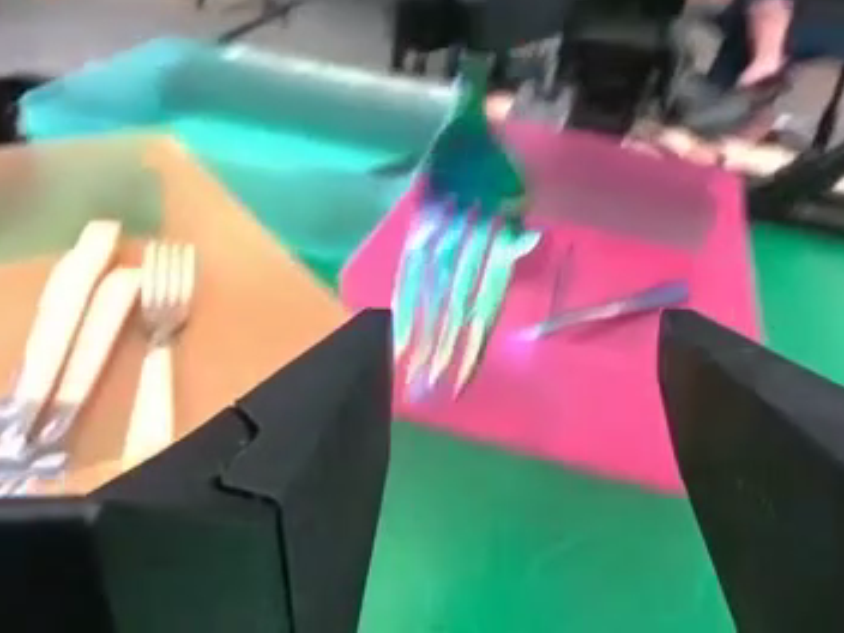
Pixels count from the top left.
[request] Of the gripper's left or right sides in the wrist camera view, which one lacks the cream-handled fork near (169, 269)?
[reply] Right.
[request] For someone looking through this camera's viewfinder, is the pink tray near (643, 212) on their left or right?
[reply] Right.
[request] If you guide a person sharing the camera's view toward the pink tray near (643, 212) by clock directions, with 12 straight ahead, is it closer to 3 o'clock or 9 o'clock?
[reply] 3 o'clock.
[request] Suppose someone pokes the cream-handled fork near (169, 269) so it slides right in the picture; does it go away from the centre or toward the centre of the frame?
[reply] Toward the centre.
